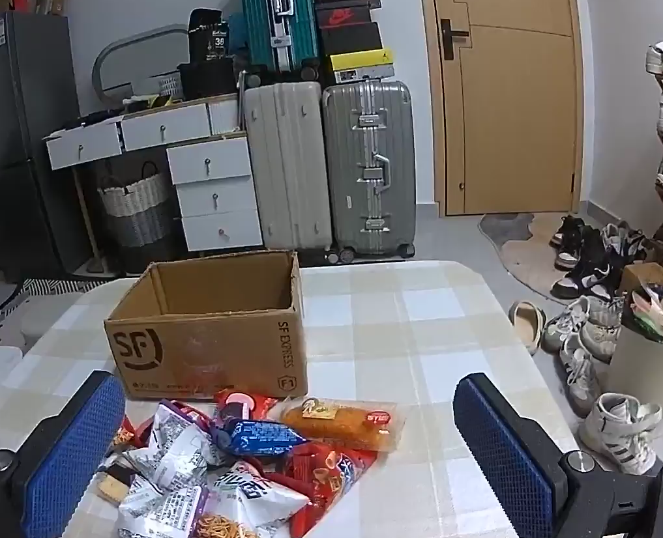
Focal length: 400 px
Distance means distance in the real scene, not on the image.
Euclidean pixel (572, 15)–pixel (325, 120) - 1.77 m.
sensor-to-pixel (167, 58) distance - 1.82 m.
camera range to pixel (572, 15) - 1.73 m.
pixel (191, 192) distance from lens - 1.72 m.
camera-to-pixel (512, 114) distance - 2.06 m.
